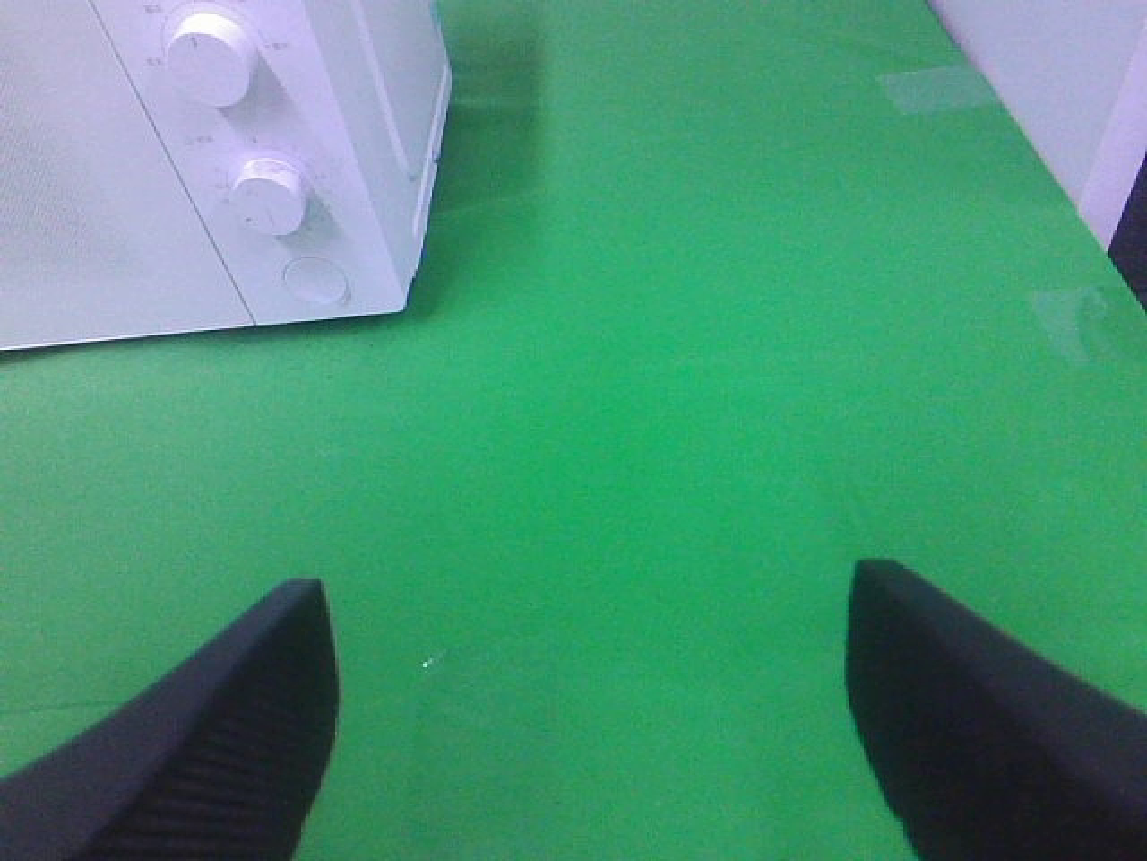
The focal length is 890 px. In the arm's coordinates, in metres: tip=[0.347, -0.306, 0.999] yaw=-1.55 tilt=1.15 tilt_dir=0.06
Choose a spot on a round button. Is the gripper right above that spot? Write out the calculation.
Round button: at (212, 58)
Going straight down, the gripper lands: below the image
Offset right in the image ≈ -0.159 m
Offset up in the image ≈ 0.328 m
Image right, in the arm's axes = (cos(yaw), sin(yaw)) = (cos(-1.55), sin(-1.55)) = (0.021, -1.000)
Image up, in the arm's axes = (-sin(yaw), cos(yaw)) = (1.000, 0.021)
Move = offset right * image right + offset up * image up = -0.159 * (0.021, -1.000) + 0.328 * (1.000, 0.021) = (0.325, 0.166) m
Goal = tip + move = (0.347, -0.306) + (0.325, 0.166) = (0.672, -0.140) m
Length of the move = sqrt(0.325^2 + 0.166^2) = 0.365 m
Lined up (within 0.02 m)? 0.365 >= 0.02, so no
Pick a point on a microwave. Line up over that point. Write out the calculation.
Microwave: at (221, 162)
Going straight down, the gripper lands: below the image
Offset right in the image ≈ -0.181 m
Offset up in the image ≈ 0.347 m
Image right, in the arm's axes = (cos(yaw), sin(yaw)) = (cos(-1.55), sin(-1.55)) = (0.021, -1.000)
Image up, in the arm's axes = (-sin(yaw), cos(yaw)) = (1.000, 0.021)
Move = offset right * image right + offset up * image up = -0.181 * (0.021, -1.000) + 0.347 * (1.000, 0.021) = (0.343, 0.188) m
Goal = tip + move = (0.347, -0.306) + (0.343, 0.188) = (0.690, -0.118) m
Length of the move = sqrt(0.343^2 + 0.188^2) = 0.391 m
Lined up already (within 0.02 m)? 0.391 >= 0.02, so no
